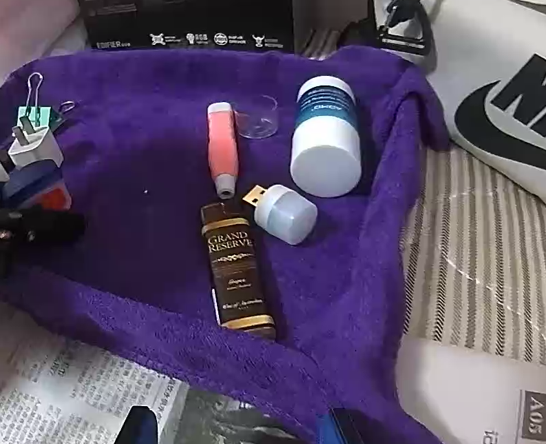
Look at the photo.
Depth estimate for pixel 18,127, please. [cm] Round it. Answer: 24
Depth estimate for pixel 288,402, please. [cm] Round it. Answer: 14
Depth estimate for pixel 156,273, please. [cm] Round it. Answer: 20
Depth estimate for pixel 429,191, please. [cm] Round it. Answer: 24
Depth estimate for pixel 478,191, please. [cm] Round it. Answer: 24
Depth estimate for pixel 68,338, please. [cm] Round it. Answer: 18
